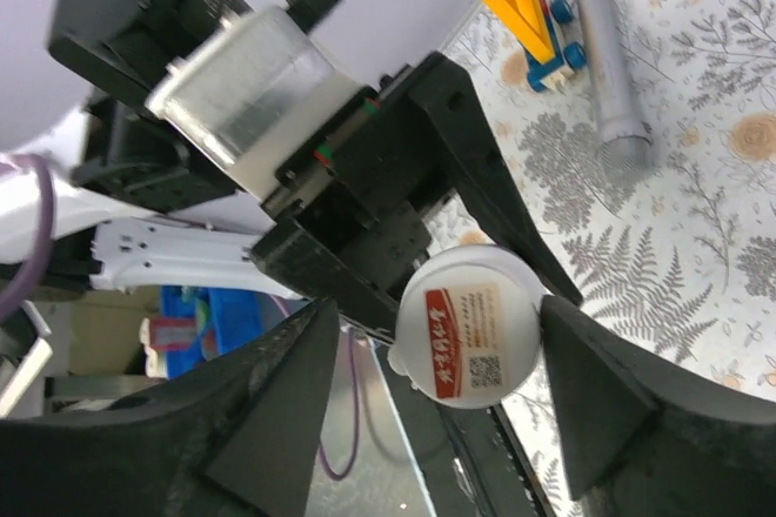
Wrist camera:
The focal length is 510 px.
From the camera's view, to which side is the gripper displaced from the grey cylinder at 624,149, right or left?
(A) left (B) right
(A)
Sweeping a vertical line from the image's left edge toward its right, would it reach the grey cylinder at 624,149 before the white pill bottle at 466,347?
(A) yes (B) no
(B)
